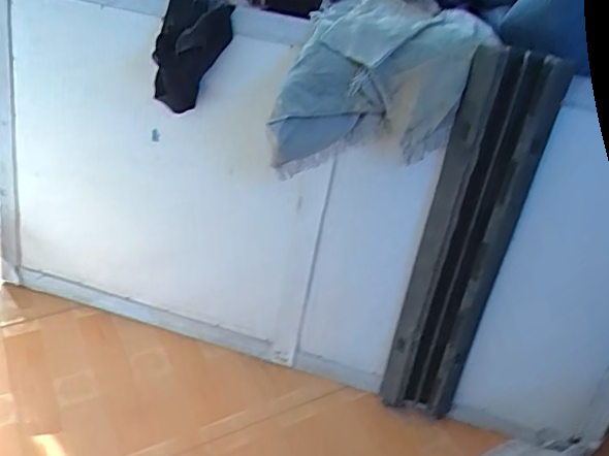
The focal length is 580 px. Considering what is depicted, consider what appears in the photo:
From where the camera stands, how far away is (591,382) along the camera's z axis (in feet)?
4.888

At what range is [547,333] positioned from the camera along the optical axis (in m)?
1.478

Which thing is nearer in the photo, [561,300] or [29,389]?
[561,300]

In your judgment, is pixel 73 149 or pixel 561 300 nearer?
pixel 561 300

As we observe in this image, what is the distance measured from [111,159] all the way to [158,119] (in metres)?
0.261

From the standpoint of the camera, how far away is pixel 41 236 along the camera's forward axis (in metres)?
1.804

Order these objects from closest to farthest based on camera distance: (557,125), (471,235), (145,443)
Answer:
(557,125), (471,235), (145,443)

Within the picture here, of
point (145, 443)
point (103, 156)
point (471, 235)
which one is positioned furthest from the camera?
point (103, 156)

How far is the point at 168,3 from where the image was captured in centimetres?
142.5

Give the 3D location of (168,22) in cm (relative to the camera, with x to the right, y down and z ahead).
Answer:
(-34.7, -52.7, 148.7)

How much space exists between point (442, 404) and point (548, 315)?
0.391 meters

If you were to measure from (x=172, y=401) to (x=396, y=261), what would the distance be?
0.753 m

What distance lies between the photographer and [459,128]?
130.5 centimetres

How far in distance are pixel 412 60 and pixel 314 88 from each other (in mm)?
217

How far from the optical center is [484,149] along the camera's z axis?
130.7cm

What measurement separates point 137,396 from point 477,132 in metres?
1.173

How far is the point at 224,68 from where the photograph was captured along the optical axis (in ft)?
4.726

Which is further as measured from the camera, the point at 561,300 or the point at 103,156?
the point at 103,156

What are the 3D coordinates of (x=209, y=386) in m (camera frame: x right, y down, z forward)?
(-0.277, 0.460, 1.686)

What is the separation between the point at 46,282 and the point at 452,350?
129.5cm

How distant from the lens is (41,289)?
1922mm

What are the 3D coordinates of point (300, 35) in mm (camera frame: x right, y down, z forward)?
(-8, -430, 1298)

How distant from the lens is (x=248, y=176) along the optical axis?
1.629 m
